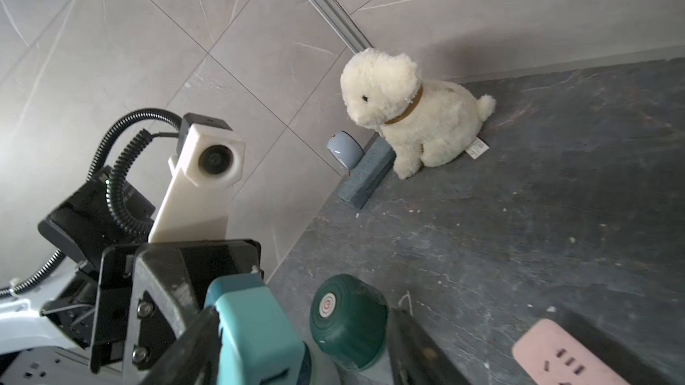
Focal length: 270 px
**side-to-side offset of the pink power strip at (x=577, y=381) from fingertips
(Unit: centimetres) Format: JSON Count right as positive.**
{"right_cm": 20}

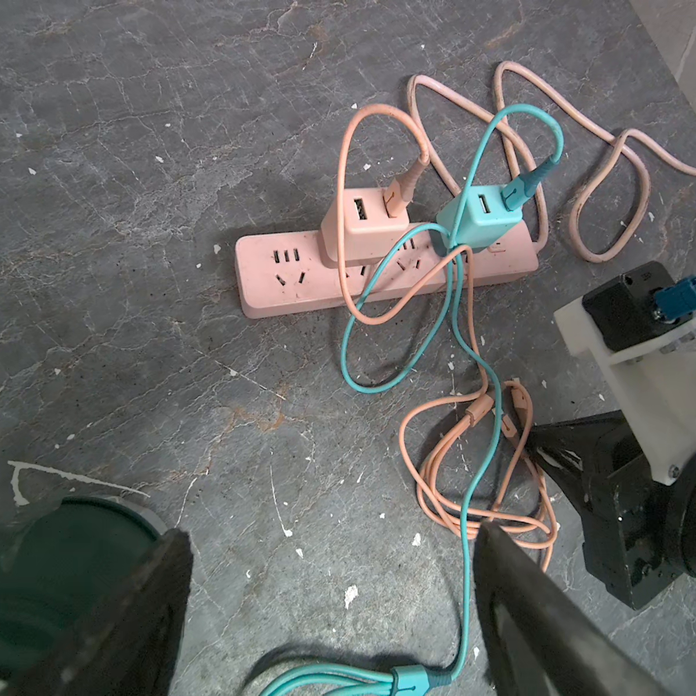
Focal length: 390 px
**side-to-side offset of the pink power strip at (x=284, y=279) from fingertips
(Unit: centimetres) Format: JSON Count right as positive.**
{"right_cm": -3}

